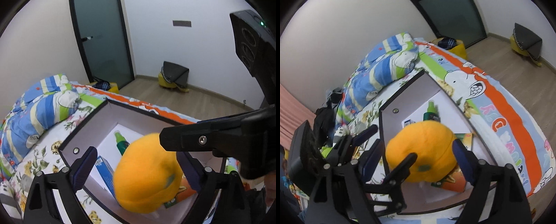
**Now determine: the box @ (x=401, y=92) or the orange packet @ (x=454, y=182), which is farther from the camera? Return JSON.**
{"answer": "box"}

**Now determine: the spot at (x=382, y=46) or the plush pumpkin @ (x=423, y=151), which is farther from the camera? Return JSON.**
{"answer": "spot at (x=382, y=46)"}

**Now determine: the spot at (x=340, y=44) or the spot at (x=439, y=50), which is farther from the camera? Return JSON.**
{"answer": "spot at (x=340, y=44)"}

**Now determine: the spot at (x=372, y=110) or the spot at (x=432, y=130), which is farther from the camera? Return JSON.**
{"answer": "spot at (x=372, y=110)"}

